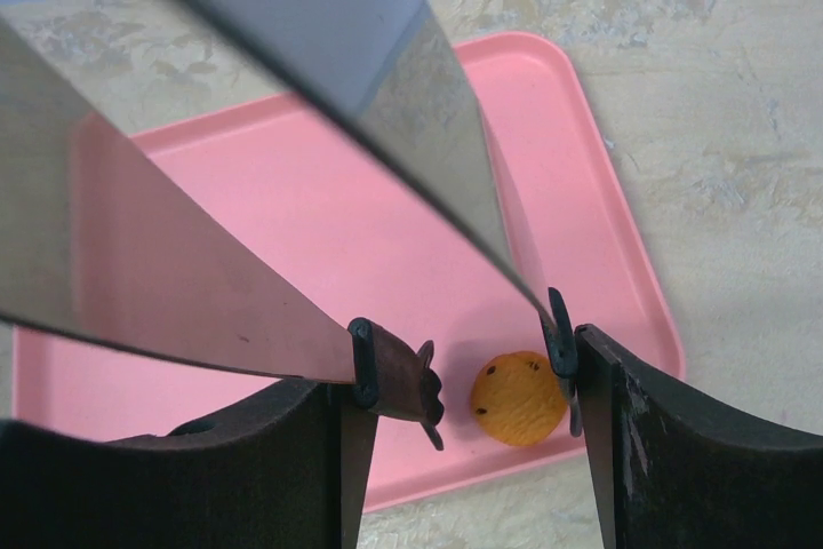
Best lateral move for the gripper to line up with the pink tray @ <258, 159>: left.
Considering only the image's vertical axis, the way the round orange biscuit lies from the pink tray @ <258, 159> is down.
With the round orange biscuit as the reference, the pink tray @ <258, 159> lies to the left in the picture.
